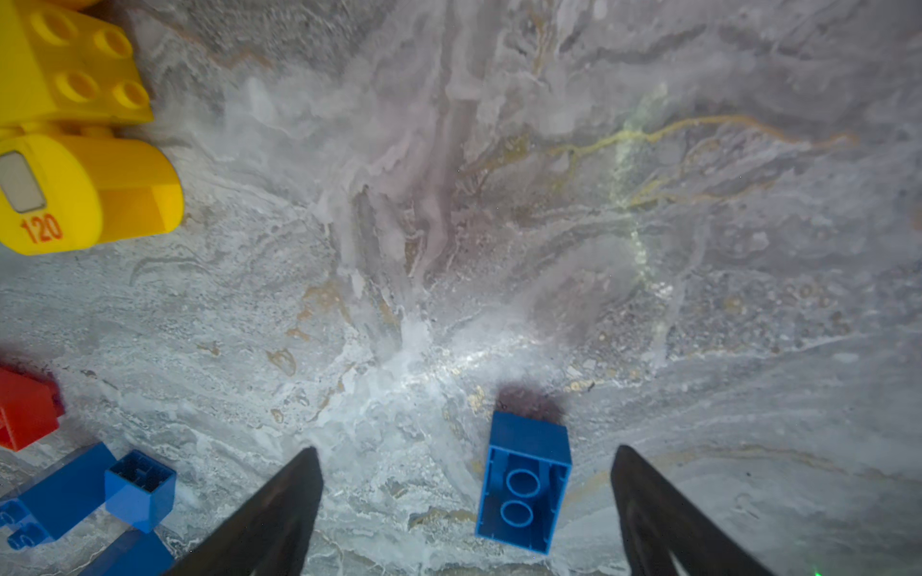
- Scanning the gripper right-to-left across the camera view, does it line up with the square yellow brick at <78, 53> before or after crossing where it is now?
a: before
b: after
- b: after
- Rotating the image by a half turn, which half holds the square yellow brick at <78, 53>, left or right?
a: right
b: left
- a: right
